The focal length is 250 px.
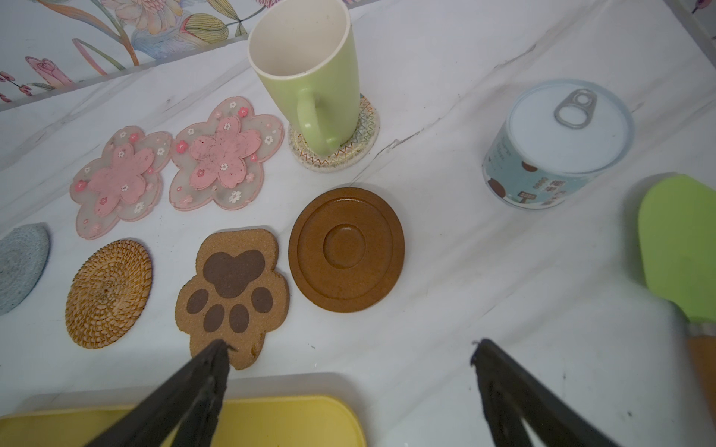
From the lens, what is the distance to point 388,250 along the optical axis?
0.22 m

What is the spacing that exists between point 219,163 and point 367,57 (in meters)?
0.22

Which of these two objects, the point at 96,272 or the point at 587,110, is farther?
the point at 96,272

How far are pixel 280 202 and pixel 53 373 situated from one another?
28.8 cm

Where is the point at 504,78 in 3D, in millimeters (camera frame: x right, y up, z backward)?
(165, 131, -263)

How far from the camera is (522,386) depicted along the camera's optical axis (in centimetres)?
7.0

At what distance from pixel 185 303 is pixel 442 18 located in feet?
1.38

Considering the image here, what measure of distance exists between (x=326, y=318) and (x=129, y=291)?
0.22 m

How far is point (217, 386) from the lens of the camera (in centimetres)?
8.8

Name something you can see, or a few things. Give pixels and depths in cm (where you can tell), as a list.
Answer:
- lidded jar (558, 142): 17.1 cm
- green spatula (678, 251)
- dark wooden coaster (347, 250): 23.3 cm
- pale woven coaster (364, 151): 26.4 cm
- paw coaster (232, 294): 24.1 cm
- light green cup (310, 73): 17.2 cm

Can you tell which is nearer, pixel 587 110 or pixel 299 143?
pixel 587 110

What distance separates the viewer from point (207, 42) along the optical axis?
0.42 m

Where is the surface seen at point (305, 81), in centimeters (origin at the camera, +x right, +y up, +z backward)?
(-3.0, 8.5, -17.5)

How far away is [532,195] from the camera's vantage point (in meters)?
0.20

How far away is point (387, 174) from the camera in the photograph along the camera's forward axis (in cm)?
25.6

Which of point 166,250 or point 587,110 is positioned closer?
point 587,110

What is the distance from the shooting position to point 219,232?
274mm

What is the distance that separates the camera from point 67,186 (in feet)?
1.15
